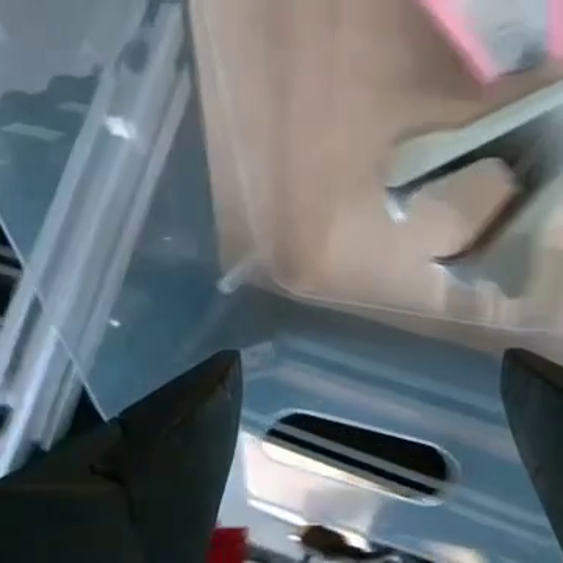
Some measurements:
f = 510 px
Measured along the approach axis, the fingertips are short of the pink staple remover at pixel (507, 33) by 32 millimetres.
To point straight at the pink staple remover at pixel (507, 33), the robot's hand shifts in its camera picture up.
The left/right gap between the gripper fingers and the pink staple remover at pixel (507, 33) measures 29 millimetres to the right.
